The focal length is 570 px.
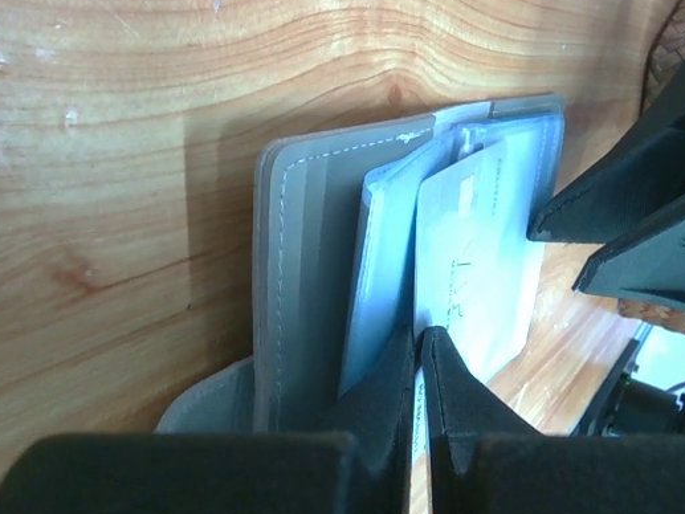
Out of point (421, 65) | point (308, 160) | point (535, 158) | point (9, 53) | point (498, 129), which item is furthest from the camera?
point (535, 158)

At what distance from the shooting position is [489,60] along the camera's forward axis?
163mm

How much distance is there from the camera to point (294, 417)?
123 mm

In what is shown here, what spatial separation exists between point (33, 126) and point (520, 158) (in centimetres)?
14.2

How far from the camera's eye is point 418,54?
0.135 m

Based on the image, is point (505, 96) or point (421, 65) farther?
point (505, 96)

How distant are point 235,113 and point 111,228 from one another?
0.028 metres

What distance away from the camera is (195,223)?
0.100 meters

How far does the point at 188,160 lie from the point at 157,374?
0.121 ft

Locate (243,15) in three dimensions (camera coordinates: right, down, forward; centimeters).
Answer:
(-1.6, -3.9, 9.5)

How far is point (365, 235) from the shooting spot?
116mm

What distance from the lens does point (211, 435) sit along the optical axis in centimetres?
3.7

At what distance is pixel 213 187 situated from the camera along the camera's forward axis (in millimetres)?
101

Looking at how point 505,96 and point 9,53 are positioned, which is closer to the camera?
point 9,53

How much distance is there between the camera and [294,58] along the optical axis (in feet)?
0.348

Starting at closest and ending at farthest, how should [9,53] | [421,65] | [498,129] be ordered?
[9,53], [421,65], [498,129]

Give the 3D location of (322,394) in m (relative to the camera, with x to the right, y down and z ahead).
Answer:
(-0.004, 0.030, 0.129)

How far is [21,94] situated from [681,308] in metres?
0.194

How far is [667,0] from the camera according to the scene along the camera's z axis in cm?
30.7

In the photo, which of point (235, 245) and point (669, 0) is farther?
point (669, 0)

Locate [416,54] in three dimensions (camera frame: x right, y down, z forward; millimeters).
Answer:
(18, -48, 135)

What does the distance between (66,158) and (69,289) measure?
19mm

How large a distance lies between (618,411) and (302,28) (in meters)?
0.555
